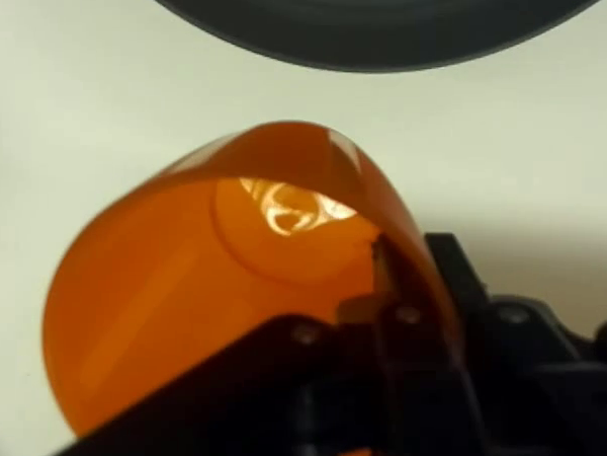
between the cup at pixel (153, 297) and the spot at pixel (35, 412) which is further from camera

spot at pixel (35, 412)

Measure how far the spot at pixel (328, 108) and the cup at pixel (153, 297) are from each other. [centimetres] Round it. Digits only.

17

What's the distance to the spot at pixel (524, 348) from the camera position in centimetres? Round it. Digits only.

12

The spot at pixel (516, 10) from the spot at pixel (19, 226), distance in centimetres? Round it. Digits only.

24

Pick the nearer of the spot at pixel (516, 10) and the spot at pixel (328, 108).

spot at pixel (516, 10)

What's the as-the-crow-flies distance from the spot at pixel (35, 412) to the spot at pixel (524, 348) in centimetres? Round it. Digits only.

34

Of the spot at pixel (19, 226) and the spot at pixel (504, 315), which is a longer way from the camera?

spot at pixel (19, 226)

